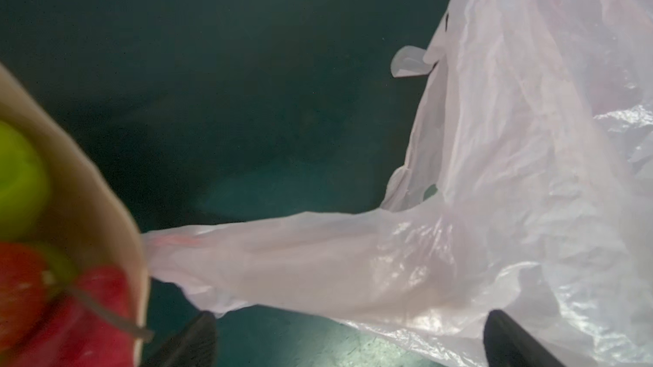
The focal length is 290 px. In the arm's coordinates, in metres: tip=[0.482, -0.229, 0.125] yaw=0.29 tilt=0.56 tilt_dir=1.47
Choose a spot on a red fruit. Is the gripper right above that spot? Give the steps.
Red fruit: at (73, 362)
Going straight down, the gripper lands at: (312, 254)
Error right in the image: about -0.094 m
Error up in the image: about -0.013 m
Image right, in the arm's axes = (cos(yaw), sin(yaw)) = (cos(0.29), sin(0.29)) = (0.958, 0.286)
Image up, in the arm's axes = (-sin(yaw), cos(yaw)) = (-0.286, 0.958)
Move = error right * image right + error up * image up = -0.094 * (0.958, 0.286) + (-0.013) * (-0.286, 0.958) = (-0.086, -0.039) m
Target = tip + move = (0.482, -0.229) + (-0.086, -0.039) = (0.396, -0.268) m
Distance to move = sqrt((-0.086)^2 + (-0.039)^2) = 0.094 m
Lined up (within 0.02 m)? 0.094 >= 0.02, so no
